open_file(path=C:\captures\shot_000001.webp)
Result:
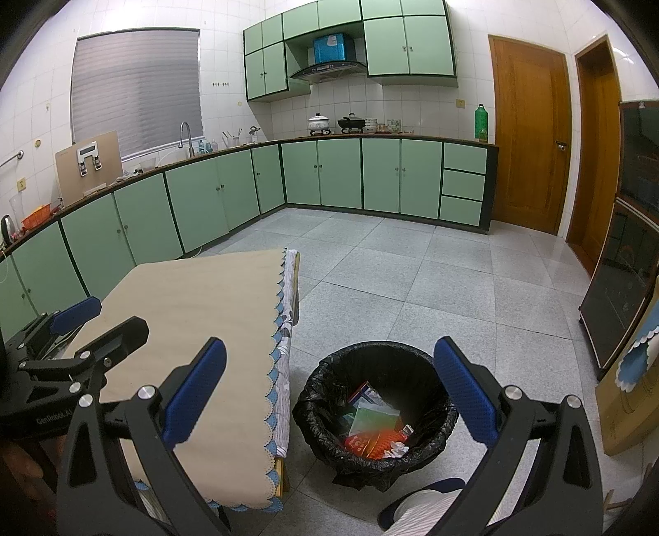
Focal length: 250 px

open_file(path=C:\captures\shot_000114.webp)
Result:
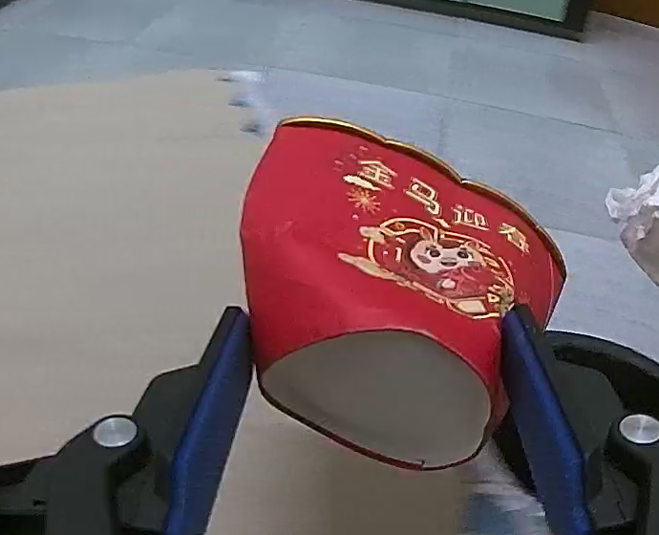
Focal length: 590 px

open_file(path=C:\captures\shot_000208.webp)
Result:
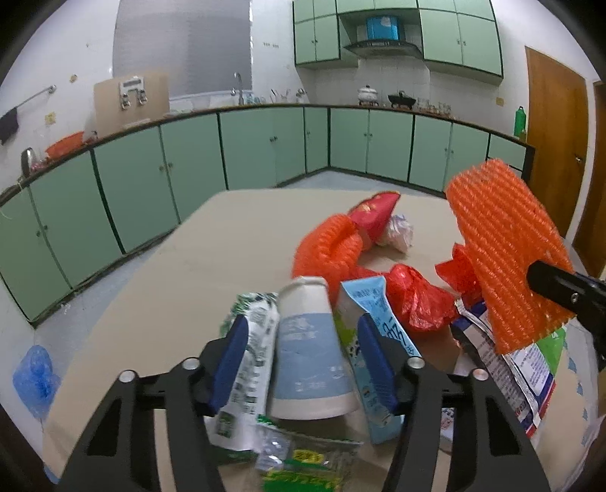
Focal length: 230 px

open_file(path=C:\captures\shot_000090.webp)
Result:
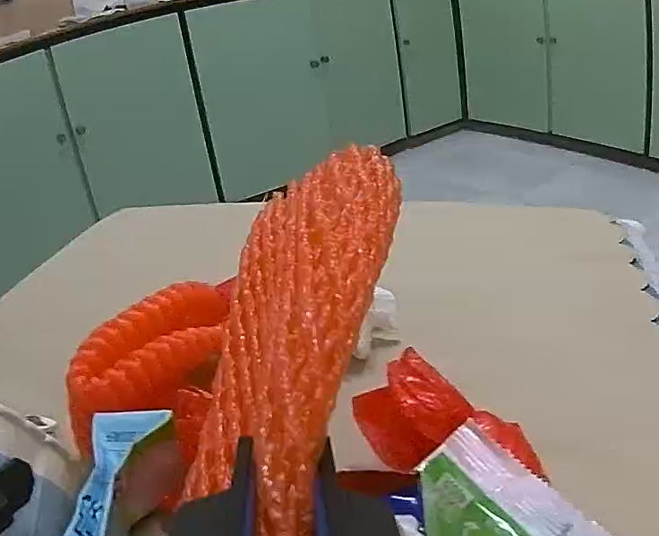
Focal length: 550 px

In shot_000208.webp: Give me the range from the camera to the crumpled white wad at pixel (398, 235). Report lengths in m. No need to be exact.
0.27 meters
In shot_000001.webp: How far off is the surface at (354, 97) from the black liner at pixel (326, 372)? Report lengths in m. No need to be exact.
2.68 meters
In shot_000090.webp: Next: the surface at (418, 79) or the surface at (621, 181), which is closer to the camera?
The surface at (621, 181)
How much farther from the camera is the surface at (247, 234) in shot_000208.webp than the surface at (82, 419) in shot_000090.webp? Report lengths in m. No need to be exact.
0.11 meters
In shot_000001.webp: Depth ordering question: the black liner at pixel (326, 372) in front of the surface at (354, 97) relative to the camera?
Yes
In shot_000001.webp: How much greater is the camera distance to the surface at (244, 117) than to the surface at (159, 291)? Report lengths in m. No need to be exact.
1.92 meters
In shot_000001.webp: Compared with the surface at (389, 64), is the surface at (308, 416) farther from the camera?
No
